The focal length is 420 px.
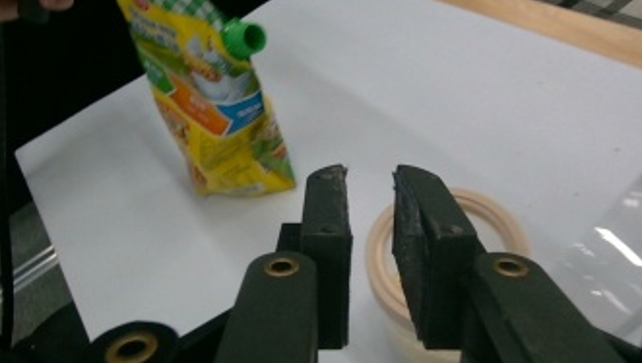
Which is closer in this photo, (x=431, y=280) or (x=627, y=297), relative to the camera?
(x=431, y=280)

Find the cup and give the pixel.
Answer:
[497,226]

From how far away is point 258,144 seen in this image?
33.9cm

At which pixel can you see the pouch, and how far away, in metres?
[212,113], 0.292 metres

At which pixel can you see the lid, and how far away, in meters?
(635, 243), 0.277 meters

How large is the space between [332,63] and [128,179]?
25.4cm

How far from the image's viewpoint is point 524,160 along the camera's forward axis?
342 millimetres

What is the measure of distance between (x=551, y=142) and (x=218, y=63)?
274mm

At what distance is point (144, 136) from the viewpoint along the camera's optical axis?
47.4 centimetres

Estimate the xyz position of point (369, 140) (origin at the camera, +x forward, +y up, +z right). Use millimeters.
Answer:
(396, 38, 46)

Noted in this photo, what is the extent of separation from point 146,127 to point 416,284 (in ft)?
1.505

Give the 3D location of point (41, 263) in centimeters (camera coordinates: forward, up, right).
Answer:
(129.6, -24.6, -84.1)

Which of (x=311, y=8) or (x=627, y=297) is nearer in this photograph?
(x=627, y=297)

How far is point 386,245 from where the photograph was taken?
0.222m

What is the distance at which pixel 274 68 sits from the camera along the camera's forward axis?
504mm

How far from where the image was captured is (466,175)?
34.5cm

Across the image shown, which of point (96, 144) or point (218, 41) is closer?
point (218, 41)

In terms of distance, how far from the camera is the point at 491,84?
0.405 meters

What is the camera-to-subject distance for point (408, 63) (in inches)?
17.92

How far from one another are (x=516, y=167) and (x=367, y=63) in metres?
0.210
